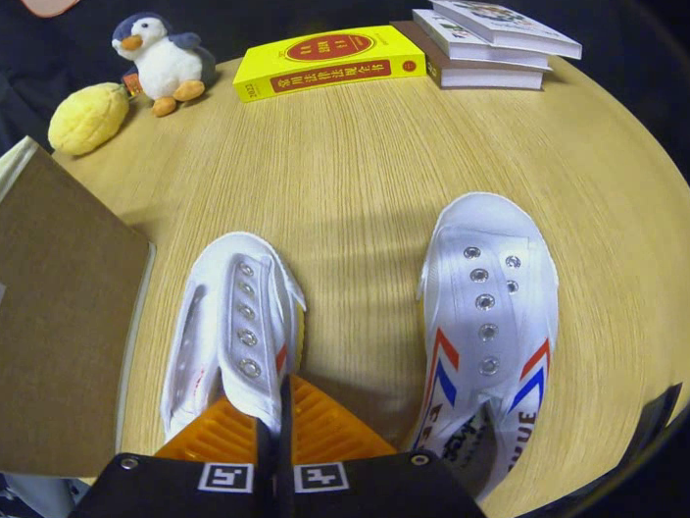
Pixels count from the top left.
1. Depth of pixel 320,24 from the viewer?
The depth is 19.6 inches.
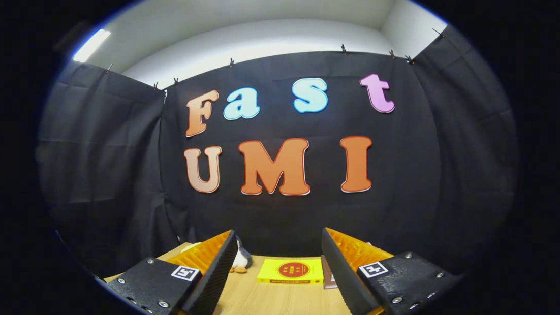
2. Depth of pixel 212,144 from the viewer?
The depth is 37.5 inches.
